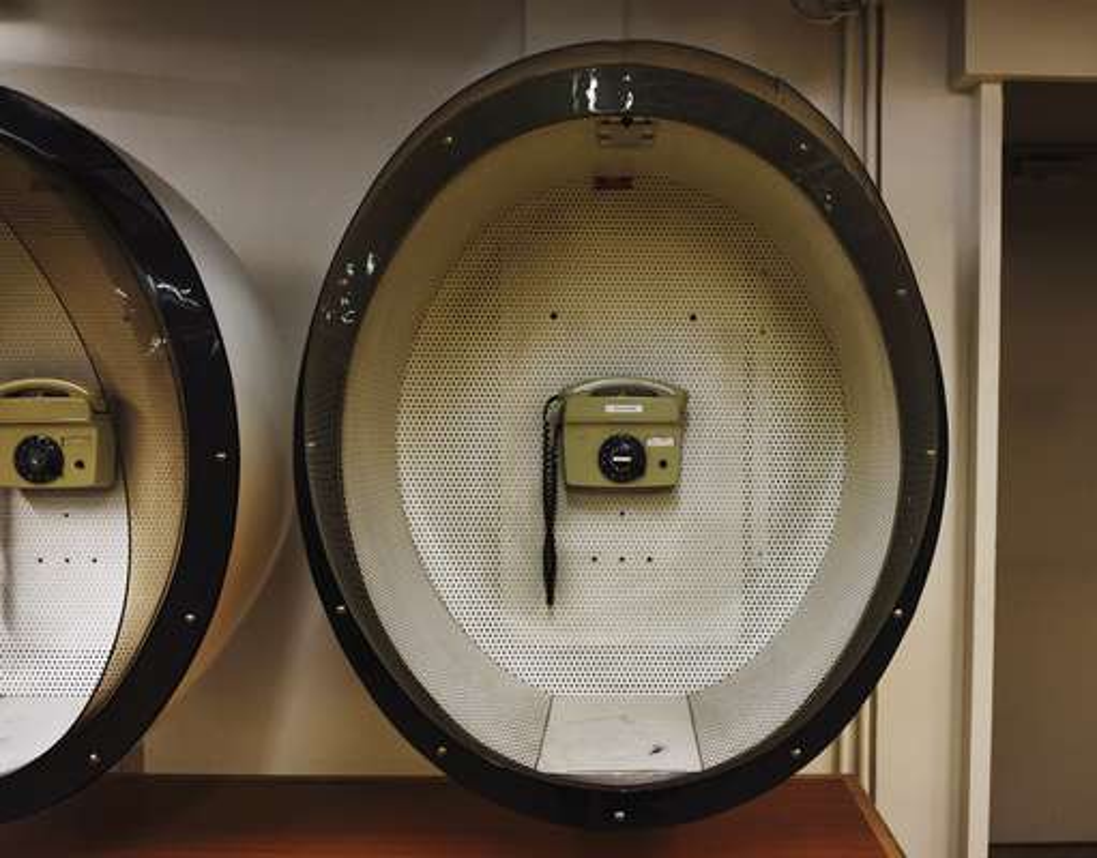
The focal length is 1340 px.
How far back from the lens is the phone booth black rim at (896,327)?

Somewhere near 5.9 ft.

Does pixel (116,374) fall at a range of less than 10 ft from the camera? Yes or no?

Yes

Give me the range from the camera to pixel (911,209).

Maybe 7.5 ft.

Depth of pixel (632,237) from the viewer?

Pixel (632,237) sits about 7.1 ft away.

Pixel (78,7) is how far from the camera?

About 7.5 ft.

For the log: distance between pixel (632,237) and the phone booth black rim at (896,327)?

I'd say 1.7 ft.

